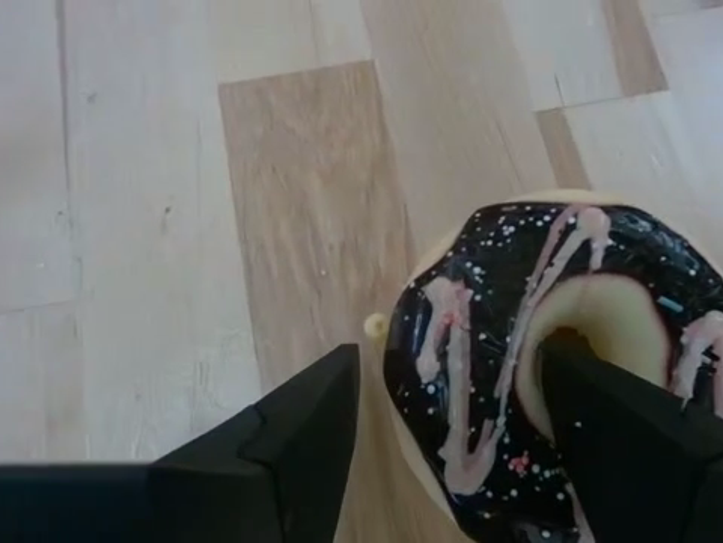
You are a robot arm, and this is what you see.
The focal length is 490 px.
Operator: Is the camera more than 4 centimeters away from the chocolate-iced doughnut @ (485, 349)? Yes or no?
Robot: Yes
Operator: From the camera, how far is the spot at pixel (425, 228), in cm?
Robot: ~13.8 centimeters
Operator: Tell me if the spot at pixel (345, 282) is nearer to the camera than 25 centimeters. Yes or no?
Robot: Yes
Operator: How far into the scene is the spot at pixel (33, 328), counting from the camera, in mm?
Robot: ~136 millimeters
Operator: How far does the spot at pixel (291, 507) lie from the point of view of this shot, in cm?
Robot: ~6.3 centimeters
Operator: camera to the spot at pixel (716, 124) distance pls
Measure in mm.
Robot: ~142 millimeters
